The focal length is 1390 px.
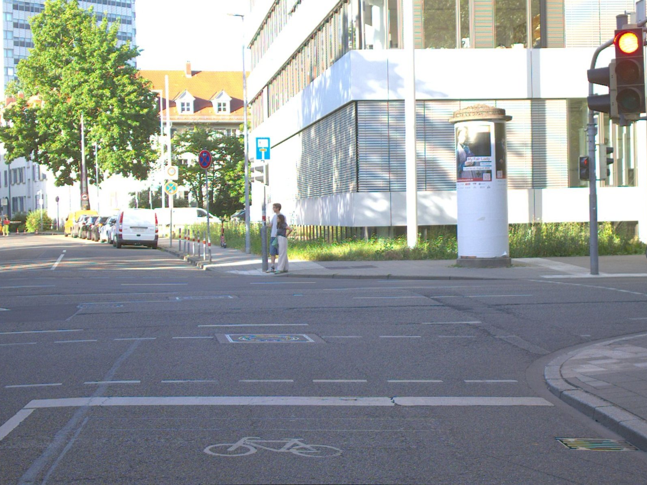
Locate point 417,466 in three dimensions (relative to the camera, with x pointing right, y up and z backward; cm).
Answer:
(59, -139, -868)

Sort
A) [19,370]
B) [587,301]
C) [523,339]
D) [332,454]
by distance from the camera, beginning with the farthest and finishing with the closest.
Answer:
[587,301], [523,339], [19,370], [332,454]

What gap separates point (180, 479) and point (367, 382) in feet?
16.0

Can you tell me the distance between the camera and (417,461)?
8.82 metres

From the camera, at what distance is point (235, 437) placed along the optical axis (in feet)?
31.5

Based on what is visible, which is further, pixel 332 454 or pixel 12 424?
pixel 12 424

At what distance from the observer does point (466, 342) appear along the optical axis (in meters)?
16.4

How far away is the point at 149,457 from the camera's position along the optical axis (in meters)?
8.81

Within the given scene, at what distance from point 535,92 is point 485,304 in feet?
86.4

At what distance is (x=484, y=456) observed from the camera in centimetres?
905

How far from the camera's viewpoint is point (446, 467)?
8.64 metres

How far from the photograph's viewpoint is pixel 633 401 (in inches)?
443

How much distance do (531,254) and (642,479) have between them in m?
31.8

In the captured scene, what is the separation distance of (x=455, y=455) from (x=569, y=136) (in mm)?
39871

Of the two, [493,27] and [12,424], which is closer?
[12,424]

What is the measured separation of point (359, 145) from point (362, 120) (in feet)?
4.36

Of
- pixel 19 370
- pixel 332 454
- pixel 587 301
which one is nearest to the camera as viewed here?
pixel 332 454

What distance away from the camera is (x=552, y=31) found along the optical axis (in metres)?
49.7

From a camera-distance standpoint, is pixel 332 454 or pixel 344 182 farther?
pixel 344 182

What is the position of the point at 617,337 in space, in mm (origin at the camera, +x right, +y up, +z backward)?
(3624, -1162, -17107)

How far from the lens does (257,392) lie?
12.1 m

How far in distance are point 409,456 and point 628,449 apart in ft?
5.27

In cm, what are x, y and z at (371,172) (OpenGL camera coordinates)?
(164, 236, -4701)
